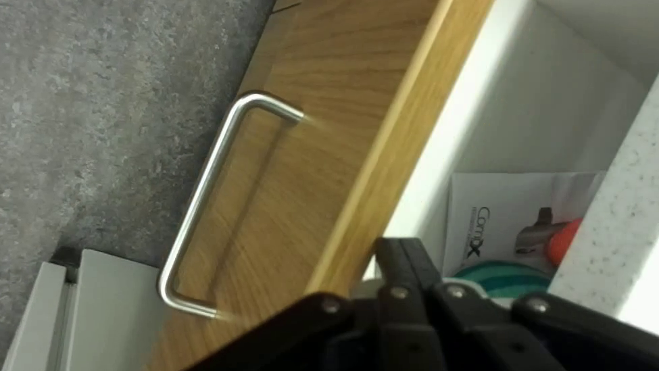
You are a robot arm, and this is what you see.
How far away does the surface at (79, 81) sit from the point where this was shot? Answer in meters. 0.860 meters
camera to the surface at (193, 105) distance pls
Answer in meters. 0.931 meters
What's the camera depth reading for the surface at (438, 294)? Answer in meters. 0.127 meters
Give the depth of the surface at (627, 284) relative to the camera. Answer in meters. 0.177 meters
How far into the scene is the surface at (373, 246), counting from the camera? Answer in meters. 0.173 meters
